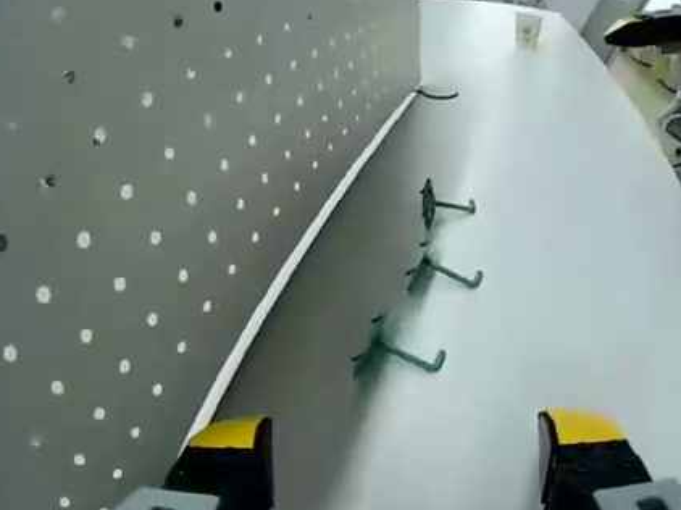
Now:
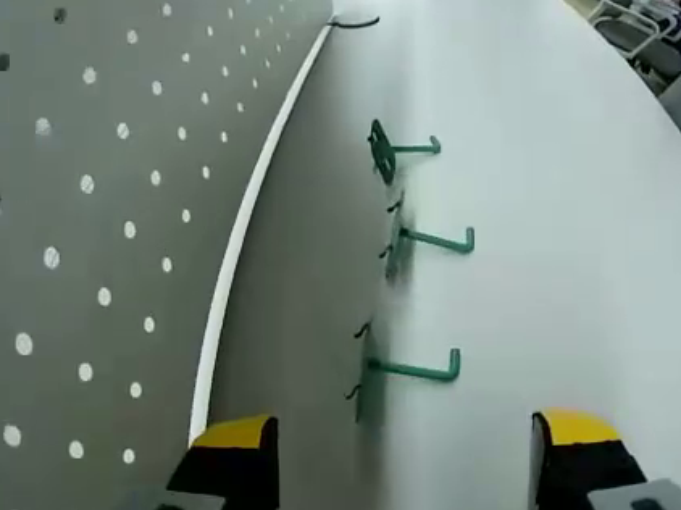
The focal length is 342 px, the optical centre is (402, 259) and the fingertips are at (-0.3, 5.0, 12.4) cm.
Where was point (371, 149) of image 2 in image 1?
[422, 201]
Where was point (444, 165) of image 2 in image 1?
[476, 222]
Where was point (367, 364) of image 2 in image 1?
[374, 341]
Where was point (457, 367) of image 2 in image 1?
[441, 363]
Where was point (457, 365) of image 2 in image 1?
[441, 361]
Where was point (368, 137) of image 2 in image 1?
[421, 191]
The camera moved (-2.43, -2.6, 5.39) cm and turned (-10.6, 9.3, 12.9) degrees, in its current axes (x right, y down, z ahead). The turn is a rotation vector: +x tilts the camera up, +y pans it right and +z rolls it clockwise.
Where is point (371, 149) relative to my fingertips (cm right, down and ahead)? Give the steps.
In image 1: (422, 201)
Lens distortion: small
Corrected for the turn = (422, 201) rotated by (10.6, -9.3, -12.9) degrees = (345, 136)
Disparity in x = 345 − 371 = -26 px
Pixels from centre = 345 − 402 = -57 px
Depth = (focal length × move right − pixels from centre × move ahead) ÷ disparity = (342 × (-2.43) − (-57) × 5.39) ÷ (-26) = (-831.06 − (-307.23)) ÷ (-26) = -523.83 ÷ (-26) = 20.1 cm
Right of the camera ≈ -1.9 cm
Down from the camera ≈ -6.8 cm
From the fingertips = (right, down, depth) − fingertips = (-1.9, -6.8, 20.1) − (-0.3, 5.0, 12.4) = (-1.6, -11.8, 7.7) cm
Between the fingers? no
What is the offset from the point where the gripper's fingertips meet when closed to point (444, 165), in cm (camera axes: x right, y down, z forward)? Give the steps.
In image 1: (476, 222)
Lens distortion: small
Corrected for the turn = (476, 222) rotated by (10.6, -9.3, -12.9) degrees = (404, 148)
Disparity in x = 404 − 444 = -40 px
Pixels from centre = 404 − 402 = 2 px
Depth = (focal length × move right − pixels from centre × move ahead) ÷ disparity = (342 × (-2.43) − 2 × 5.39) ÷ (-40) = (-831.06 − 10.78) ÷ (-40) = -841.84 ÷ (-40) = 21.0 cm
Right of the camera ≈ 2.7 cm
Down from the camera ≈ -6.0 cm
From the fingertips = (right, down, depth) − fingertips = (2.7, -6.0, 21.0) − (-0.3, 5.0, 12.4) = (3.0, -11.0, 8.6) cm
Between the fingers? no
